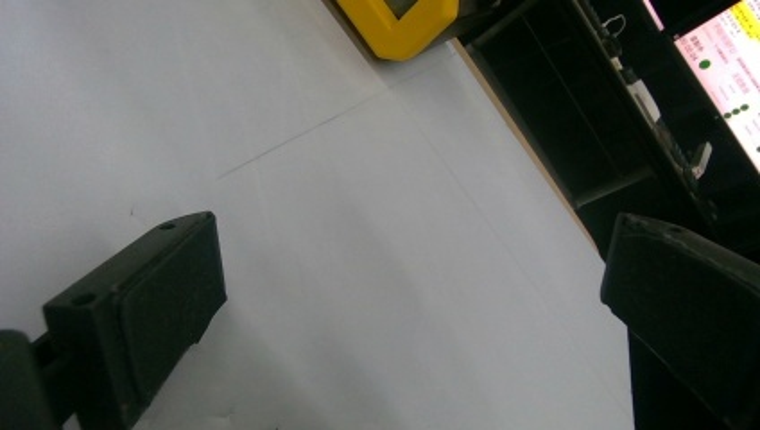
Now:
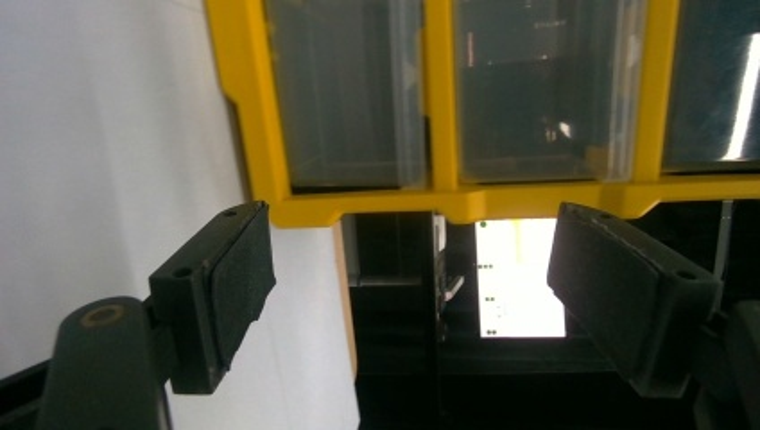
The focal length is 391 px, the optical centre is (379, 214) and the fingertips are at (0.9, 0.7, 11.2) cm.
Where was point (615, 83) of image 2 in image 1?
out of view
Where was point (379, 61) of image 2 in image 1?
out of view
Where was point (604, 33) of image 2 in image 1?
out of view
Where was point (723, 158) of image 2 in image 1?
out of view
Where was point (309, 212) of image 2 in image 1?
[421, 17]
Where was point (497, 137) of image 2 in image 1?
out of view
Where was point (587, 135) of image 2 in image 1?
out of view
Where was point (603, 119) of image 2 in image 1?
out of view
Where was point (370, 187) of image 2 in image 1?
out of view
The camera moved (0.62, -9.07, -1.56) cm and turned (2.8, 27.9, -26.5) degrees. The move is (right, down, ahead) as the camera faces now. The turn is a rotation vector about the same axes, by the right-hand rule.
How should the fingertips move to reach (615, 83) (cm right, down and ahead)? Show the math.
In image 1: out of view, so can't triangulate
Estimated depth ≈ 17.8 cm
Right of the camera = (x - centre x) · depth / focal length = (615 - 379) · 17.8 / 391 = 10.7 cm
Down from the camera = (y - centre y) · depth / focal length = (83 - 214) · 17.8 / 391 = -6.0 cm
Offset = (right, down, depth) - fingertips = (10.7, -6.0, 17.8) - (0.9, 0.7, 11.2) = (9.8, -6.7, 6.6) cm
Is that point where the fingertips would close? no
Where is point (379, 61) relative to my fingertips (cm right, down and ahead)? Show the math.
In image 1: out of view, so can't triangulate
Estimated depth ≈ 19.8 cm
Right of the camera = (x - centre x) · depth / focal length = (379 - 379) · 19.8 / 391 = 0.0 cm
Down from the camera = (y - centre y) · depth / focal length = (61 - 214) · 19.8 / 391 = -7.7 cm
Offset = (right, down, depth) - fingertips = (0.0, -7.7, 19.8) - (0.9, 0.7, 11.2) = (-0.9, -8.4, 8.6) cm
Is that point where the fingertips would close? no
